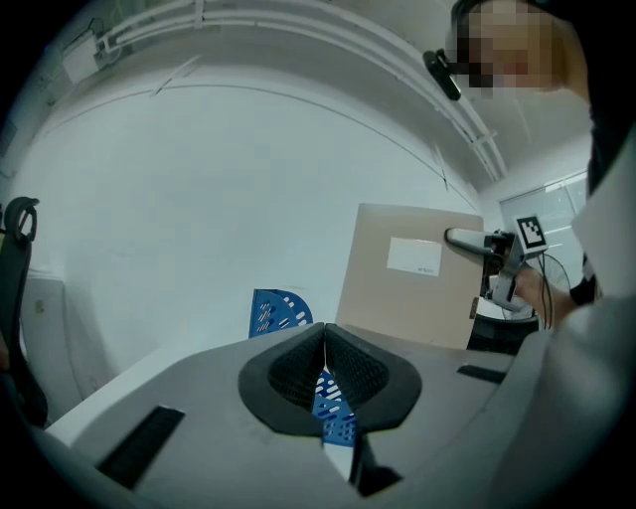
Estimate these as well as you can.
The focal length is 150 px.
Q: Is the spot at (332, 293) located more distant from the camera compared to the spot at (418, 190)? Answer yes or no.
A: No.
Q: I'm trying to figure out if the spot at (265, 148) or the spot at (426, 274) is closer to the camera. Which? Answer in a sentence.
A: The spot at (426, 274) is nearer.
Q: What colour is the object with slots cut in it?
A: Blue.
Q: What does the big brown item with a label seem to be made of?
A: It seems to be made of cardboard.
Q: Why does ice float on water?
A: Ice floats because it is less dense than liquid water.
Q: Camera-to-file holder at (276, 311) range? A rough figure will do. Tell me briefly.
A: 27 cm, roughly.
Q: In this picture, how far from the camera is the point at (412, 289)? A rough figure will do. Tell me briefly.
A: 23 cm or so.
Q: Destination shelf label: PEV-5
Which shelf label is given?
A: The shelf label given is PEV-5.
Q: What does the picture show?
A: A wide-angle view past dark gripper fingers shows a blue perforated object, a flat brown item with a pale label, and a person at the right holding a device.
